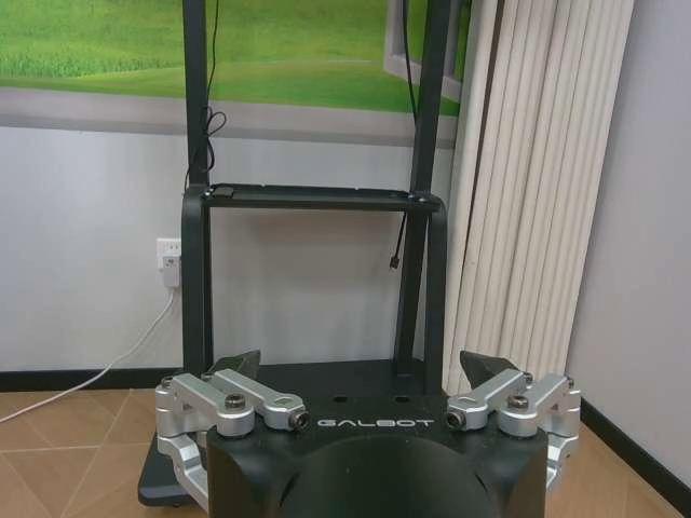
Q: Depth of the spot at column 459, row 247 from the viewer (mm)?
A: 1050 mm
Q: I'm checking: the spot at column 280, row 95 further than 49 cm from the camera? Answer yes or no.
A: Yes
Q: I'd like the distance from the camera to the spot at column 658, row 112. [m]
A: 0.925 m
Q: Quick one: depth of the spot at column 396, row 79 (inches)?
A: 41.1 in
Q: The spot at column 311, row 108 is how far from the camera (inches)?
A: 40.7 in
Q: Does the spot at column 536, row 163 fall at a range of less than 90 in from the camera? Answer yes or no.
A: Yes
